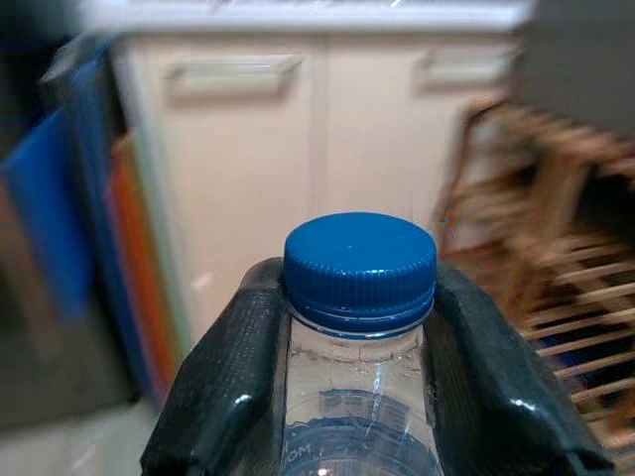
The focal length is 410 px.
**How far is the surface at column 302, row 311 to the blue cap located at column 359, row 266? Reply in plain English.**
A string stretched from the surface at column 302, row 311 to the blue cap located at column 359, row 266 would measure 0.014 meters.

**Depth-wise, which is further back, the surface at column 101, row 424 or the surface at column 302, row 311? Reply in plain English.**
Looking at the surface at column 101, row 424 and the surface at column 302, row 311, the one further back is the surface at column 101, row 424.

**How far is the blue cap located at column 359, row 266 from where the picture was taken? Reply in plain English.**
The range from the camera to the blue cap located at column 359, row 266 is 0.068 meters.

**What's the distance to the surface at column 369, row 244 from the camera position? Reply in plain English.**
The distance between the camera and the surface at column 369, row 244 comes out to 0.074 meters.

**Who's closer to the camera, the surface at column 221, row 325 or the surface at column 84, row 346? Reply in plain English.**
Depth-wise, of the surface at column 221, row 325 and the surface at column 84, row 346, the nearer is the surface at column 221, row 325.

